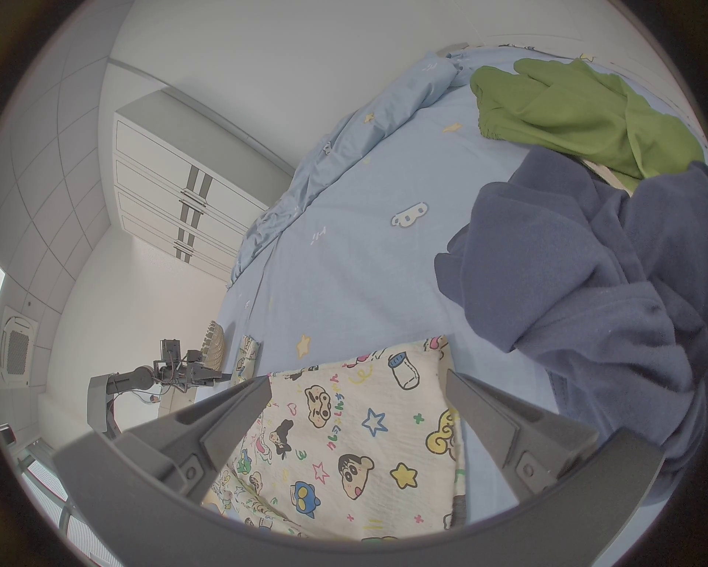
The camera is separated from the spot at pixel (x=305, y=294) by 13.3 inches.
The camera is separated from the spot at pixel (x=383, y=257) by 9.2 inches.
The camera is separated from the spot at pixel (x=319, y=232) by 16.4 inches.
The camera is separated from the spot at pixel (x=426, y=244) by 7.7 inches.
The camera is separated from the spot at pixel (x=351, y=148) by 18.2 inches.
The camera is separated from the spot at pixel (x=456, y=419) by 4.1 inches.
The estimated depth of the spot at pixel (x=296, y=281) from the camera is 15.3 inches.
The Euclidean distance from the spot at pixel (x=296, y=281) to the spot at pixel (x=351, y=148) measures 15.5 inches.
